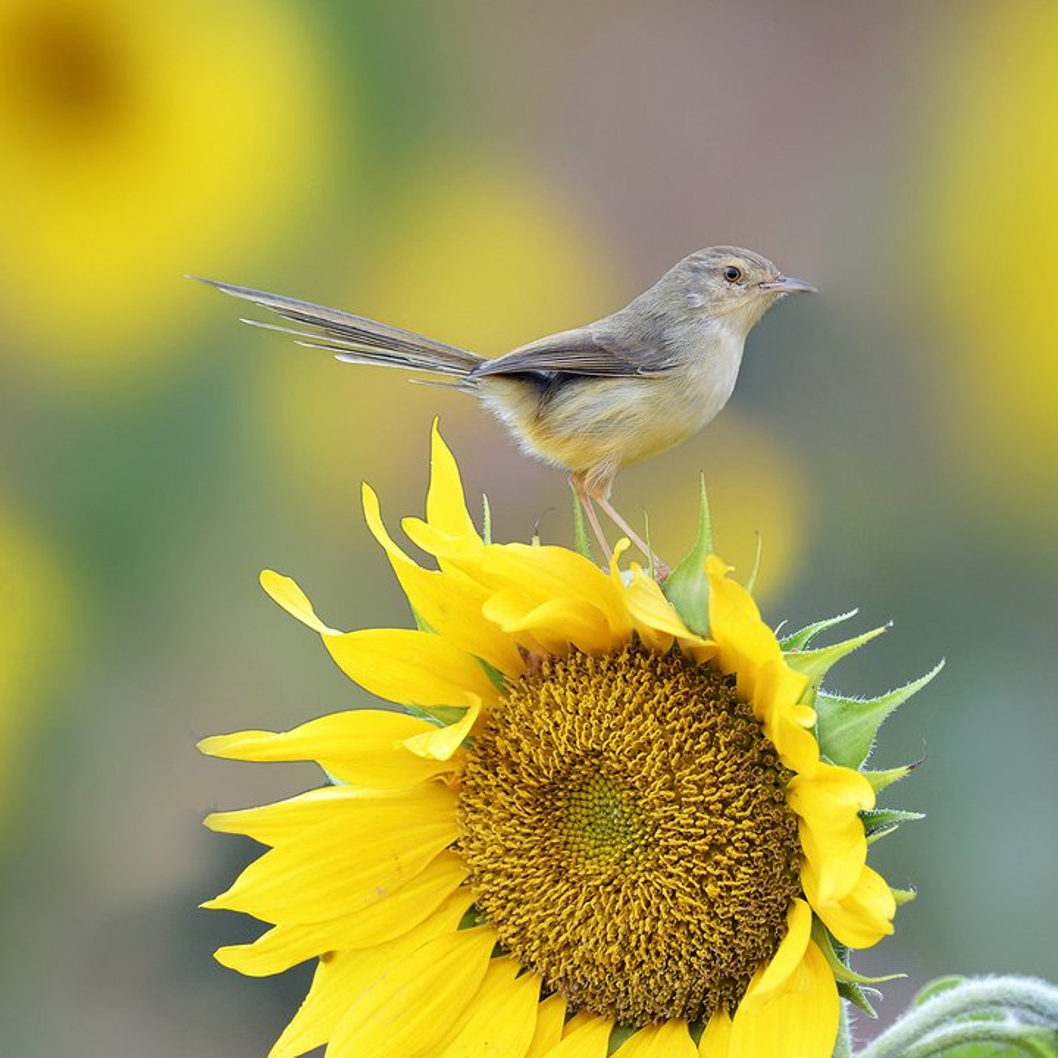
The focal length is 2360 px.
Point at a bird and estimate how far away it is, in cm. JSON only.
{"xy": [584, 366], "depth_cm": 50.6}
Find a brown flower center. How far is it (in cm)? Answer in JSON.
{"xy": [631, 835], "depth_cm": 49.3}
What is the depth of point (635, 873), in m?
0.489
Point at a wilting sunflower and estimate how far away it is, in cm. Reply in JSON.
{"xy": [563, 816], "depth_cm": 50.0}
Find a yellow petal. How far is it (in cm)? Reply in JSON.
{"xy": [347, 857], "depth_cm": 51.1}
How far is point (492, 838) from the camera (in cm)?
50.9
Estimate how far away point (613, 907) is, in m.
0.493
